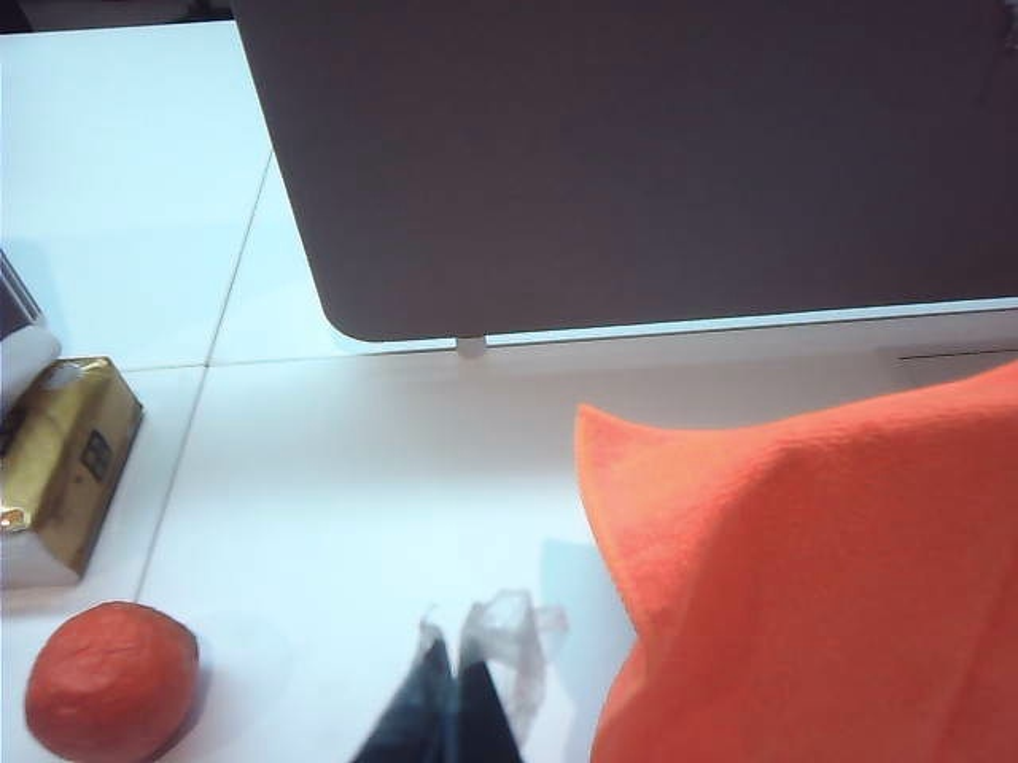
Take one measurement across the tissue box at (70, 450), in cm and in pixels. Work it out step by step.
Actual span ≈ 14.4 cm
Opposite edges: (70, 360), (70, 582)
Span in pixels = 582 - 360 = 222 px
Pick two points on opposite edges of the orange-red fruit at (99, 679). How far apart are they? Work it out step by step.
Actual span ≈ 7.0 cm
Opposite edges: (37, 659), (187, 709)
Span in pixels = √((187 - 37)² + (709 - 659)²) = 158 px
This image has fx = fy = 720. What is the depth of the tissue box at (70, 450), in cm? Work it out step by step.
Depth = focal length × actual span / span in pixels = 720 × 14.4 / 222 = 46.7 cm
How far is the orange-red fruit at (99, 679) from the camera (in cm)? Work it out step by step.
Depth = focal length × actual span / span in pixels = 720 × 7.0 / 158 = 31.9 cm
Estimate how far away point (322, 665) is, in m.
0.40
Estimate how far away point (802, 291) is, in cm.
52.3
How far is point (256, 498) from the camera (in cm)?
47.3
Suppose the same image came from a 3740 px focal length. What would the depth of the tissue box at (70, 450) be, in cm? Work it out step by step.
Depth = focal length × actual span / span in pixels = 3740 × 14.4 / 222 = 242.6 cm
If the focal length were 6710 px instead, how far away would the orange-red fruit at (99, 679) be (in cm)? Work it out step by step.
Depth = focal length × actual span / span in pixels = 6710 × 7.0 / 158 = 297.3 cm
